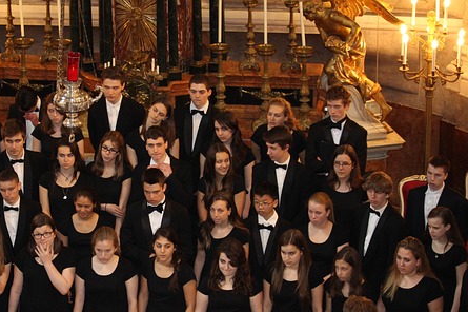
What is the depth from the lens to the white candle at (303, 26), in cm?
1527.2
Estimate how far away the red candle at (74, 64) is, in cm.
1080.0
